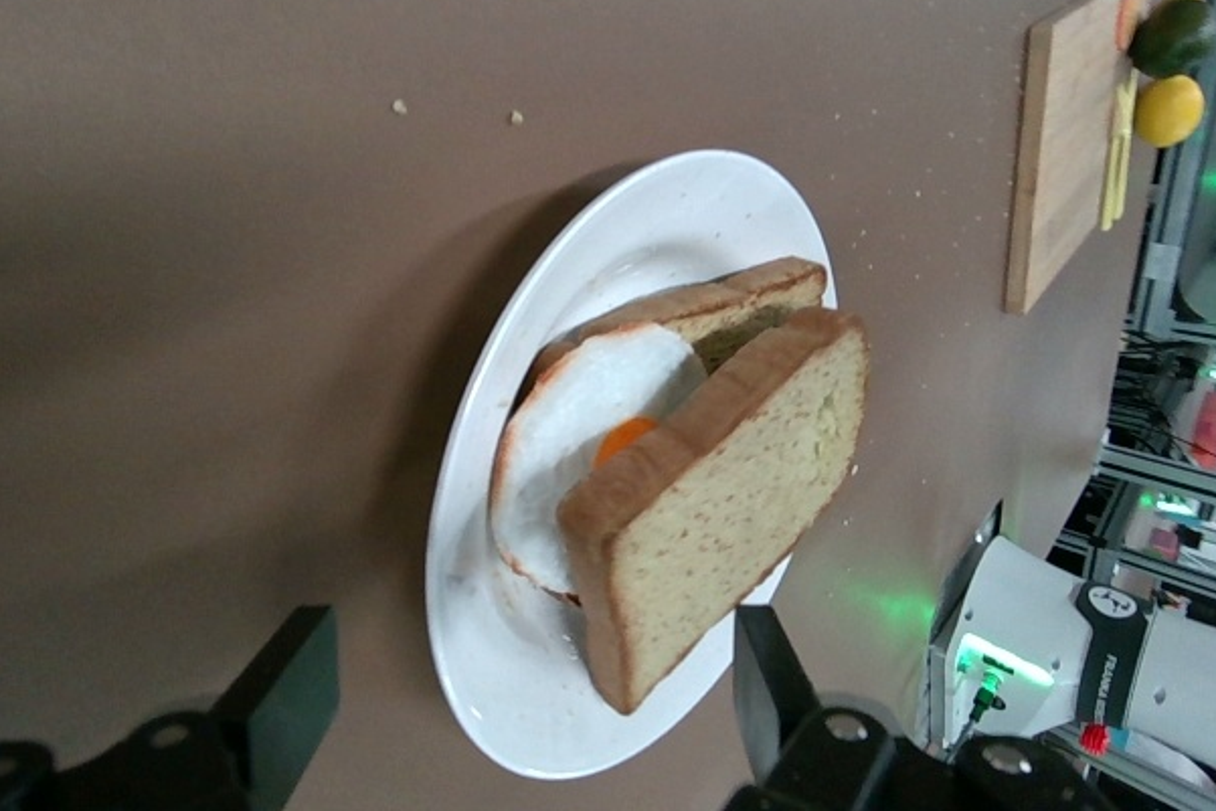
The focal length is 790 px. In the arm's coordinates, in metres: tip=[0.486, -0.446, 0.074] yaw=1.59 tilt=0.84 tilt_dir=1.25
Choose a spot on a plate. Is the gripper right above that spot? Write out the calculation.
Plate: at (697, 215)
Going straight down, the gripper lands at: (344, 502)
Gap right in the image ≈ 0.129 m
Gap up in the image ≈ 0.062 m
Image right, in the arm's axes = (cos(yaw), sin(yaw)) = (cos(1.59), sin(1.59)) = (-0.019, 1.000)
Image up, in the arm's axes = (-sin(yaw), cos(yaw)) = (-1.000, -0.019)
Move = gap right · image right + gap up · image up = 0.129 · (-0.019, 1.000) + 0.062 · (-1.000, -0.019) = (-0.064, 0.128) m
Target = tip + move = (0.486, -0.446) + (-0.064, 0.128) = (0.422, -0.318) m
Distance to move = √((-0.064)² + 0.128²) = 0.143 m
Lined up (within 0.02 m)? 0.143 ≥ 0.02, so no
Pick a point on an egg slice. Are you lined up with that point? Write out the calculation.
Egg slice: at (622, 381)
Going straight down, the gripper lands at: (344, 502)
Gap right in the image ≈ 0.082 m
Gap up in the image ≈ 0.017 m
Image right, in the arm's axes = (cos(yaw), sin(yaw)) = (cos(1.59), sin(1.59)) = (-0.019, 1.000)
Image up, in the arm's axes = (-sin(yaw), cos(yaw)) = (-1.000, -0.019)
Move = gap right · image right + gap up · image up = 0.082 · (-0.019, 1.000) + 0.017 · (-1.000, -0.019) = (-0.019, 0.082) m
Target = tip + move = (0.486, -0.446) + (-0.019, 0.082) = (0.467, -0.364) m
Distance to move = √((-0.019)² + 0.082²) = 0.084 m
Lined up (within 0.02 m)? 0.084 ≥ 0.02, so no
